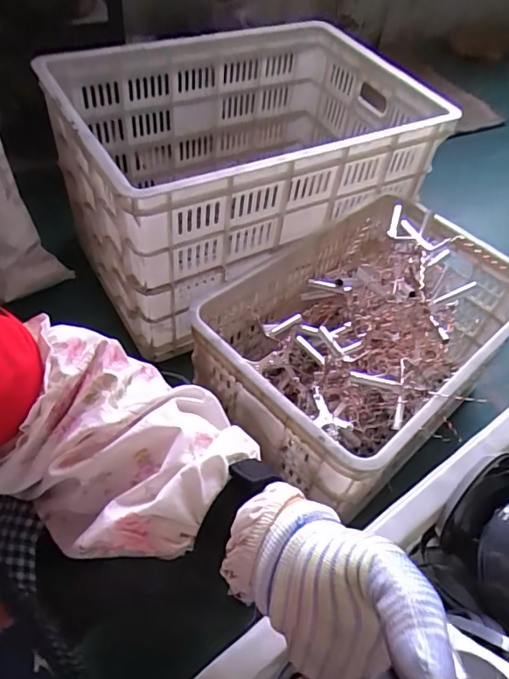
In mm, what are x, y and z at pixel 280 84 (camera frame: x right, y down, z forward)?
(57, -562, 1119)

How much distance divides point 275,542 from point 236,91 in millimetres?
1055

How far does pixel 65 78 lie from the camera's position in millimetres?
926

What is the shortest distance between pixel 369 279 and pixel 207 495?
0.563 meters

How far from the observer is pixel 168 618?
540 millimetres

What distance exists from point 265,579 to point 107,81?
3.146ft

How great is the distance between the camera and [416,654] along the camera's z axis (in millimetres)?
183

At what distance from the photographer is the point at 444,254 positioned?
33.40 inches

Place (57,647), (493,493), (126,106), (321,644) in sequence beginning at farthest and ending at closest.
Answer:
(126,106) → (493,493) → (57,647) → (321,644)

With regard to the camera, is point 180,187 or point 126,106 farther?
point 126,106

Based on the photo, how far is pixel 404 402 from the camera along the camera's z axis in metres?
0.770

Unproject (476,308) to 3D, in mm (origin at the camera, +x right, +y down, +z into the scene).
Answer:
(419, -59, 959)

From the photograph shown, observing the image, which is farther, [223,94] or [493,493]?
[223,94]

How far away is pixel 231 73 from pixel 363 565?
105.7cm

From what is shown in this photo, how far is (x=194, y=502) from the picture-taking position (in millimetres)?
297

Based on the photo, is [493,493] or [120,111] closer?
[493,493]

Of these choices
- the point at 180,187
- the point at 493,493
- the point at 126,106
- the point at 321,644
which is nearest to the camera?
the point at 321,644

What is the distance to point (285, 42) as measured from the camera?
1141 mm

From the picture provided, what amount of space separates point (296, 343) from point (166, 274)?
0.793ft

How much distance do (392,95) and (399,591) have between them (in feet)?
3.549

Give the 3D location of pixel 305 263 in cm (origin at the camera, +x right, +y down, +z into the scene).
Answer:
(10.2, -15.1, 101.0)

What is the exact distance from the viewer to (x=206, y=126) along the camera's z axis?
114.1 cm

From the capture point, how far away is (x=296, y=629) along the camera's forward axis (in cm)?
25.8
